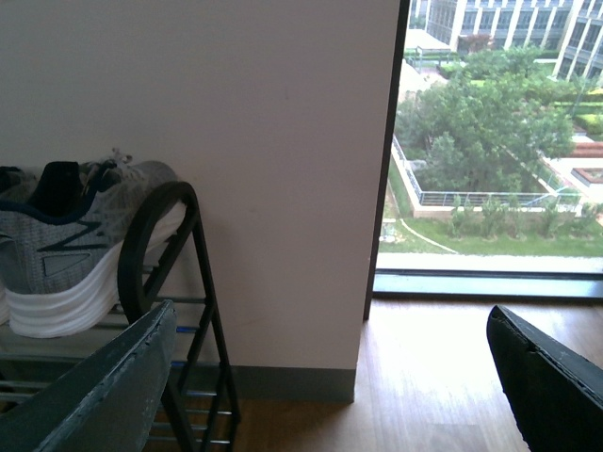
(1) In this picture, how far from the camera is the spot at pixel (513, 375) (inches)? Digits only.
Solution: 3.4
(2) Work out how far the spot at pixel (230, 101) is from the camera's viewpoint. I need it in inches. Digits only.
Solution: 18.0
(3) the spot at pixel (313, 169) further than 30 inches from cam
Solution: No
(4) Could you estimate how far the spot at pixel (512, 254) is from the camera (inches)? Digits only.
Solution: 40.6
